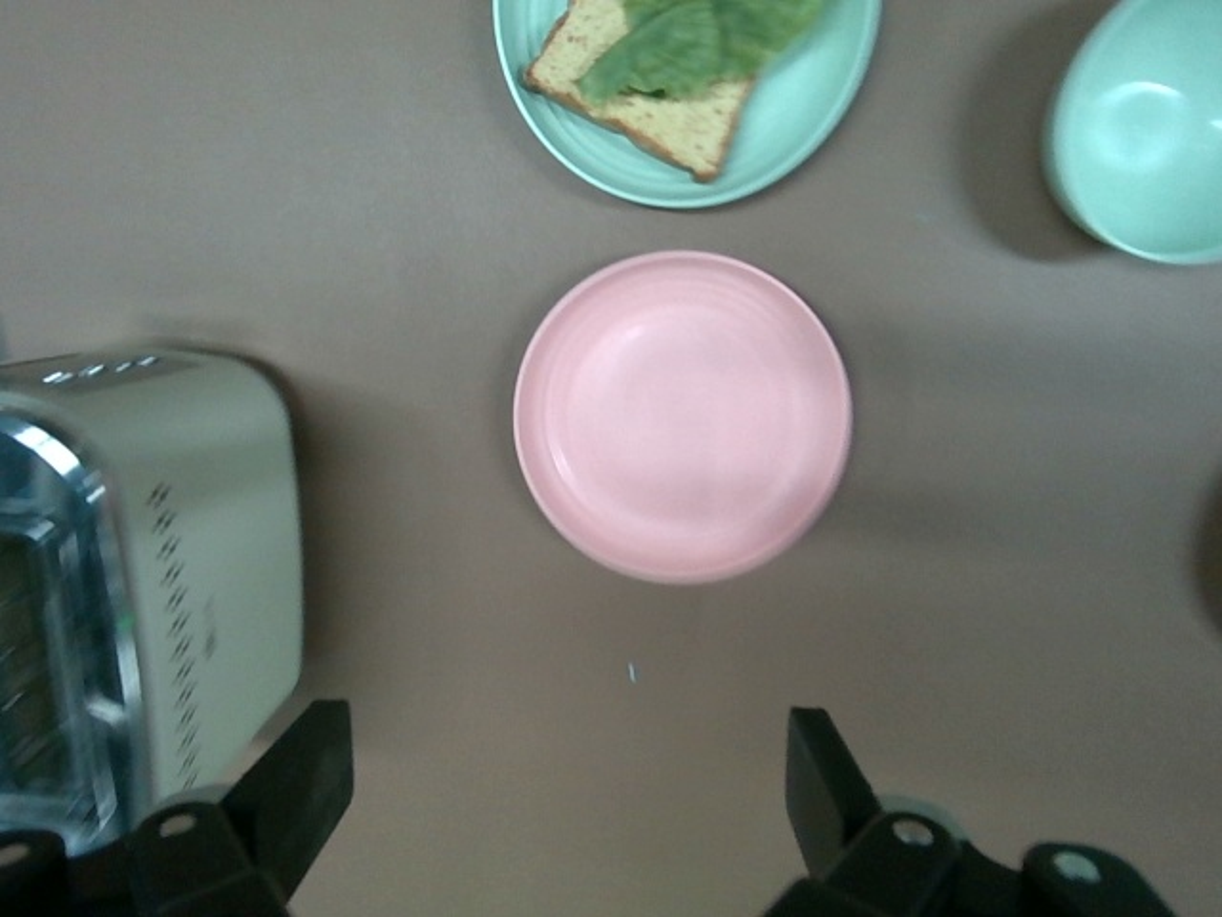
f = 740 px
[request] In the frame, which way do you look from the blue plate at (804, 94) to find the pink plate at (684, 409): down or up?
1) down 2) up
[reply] 1
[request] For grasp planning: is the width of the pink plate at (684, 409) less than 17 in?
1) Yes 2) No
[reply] 1
